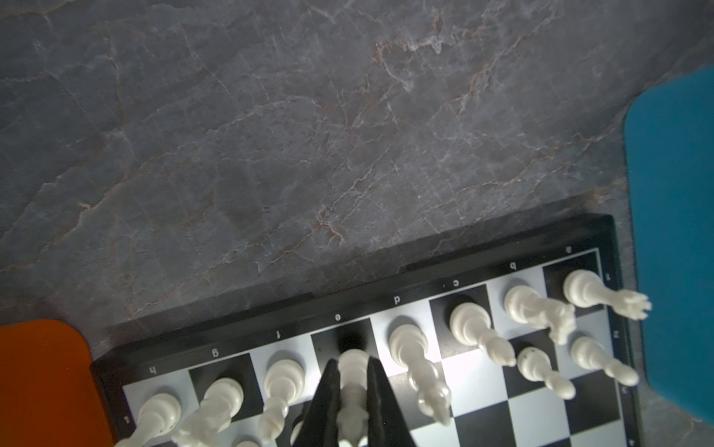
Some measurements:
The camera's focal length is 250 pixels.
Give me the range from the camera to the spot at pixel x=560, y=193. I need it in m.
Close to 0.146 meters.

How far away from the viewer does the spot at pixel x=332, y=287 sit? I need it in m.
I'd say 0.143 meters.

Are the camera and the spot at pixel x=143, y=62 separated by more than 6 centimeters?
Yep

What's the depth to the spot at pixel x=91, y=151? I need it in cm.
Maybe 12.9 centimeters.

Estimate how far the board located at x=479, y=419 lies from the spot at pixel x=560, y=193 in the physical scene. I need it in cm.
It comes to 12.8 centimeters.

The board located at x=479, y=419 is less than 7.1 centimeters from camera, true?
Nope

